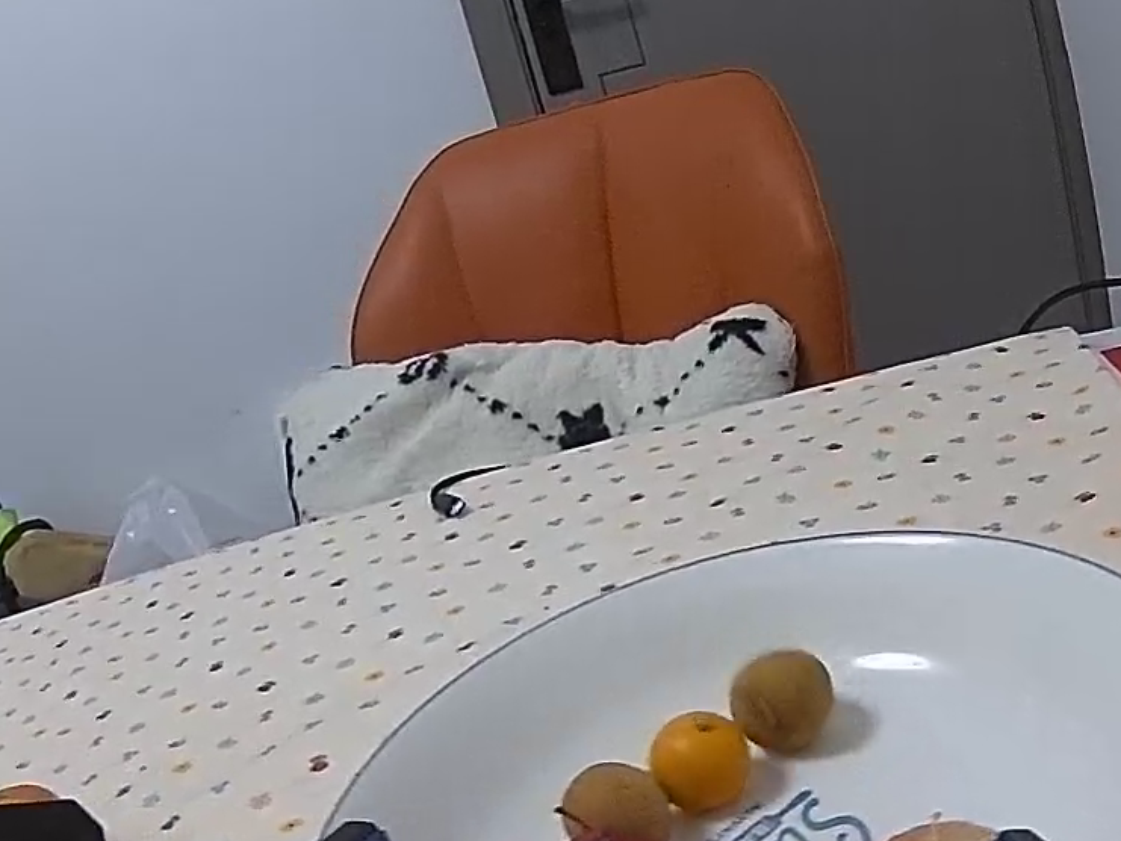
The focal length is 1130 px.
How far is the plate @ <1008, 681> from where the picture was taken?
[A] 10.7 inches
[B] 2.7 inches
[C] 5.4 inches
A
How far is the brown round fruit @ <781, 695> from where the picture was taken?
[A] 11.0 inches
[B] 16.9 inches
A
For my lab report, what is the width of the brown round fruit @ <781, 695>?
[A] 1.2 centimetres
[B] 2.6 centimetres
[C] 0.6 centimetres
B
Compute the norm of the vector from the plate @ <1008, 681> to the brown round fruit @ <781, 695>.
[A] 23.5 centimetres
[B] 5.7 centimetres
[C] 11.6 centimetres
B
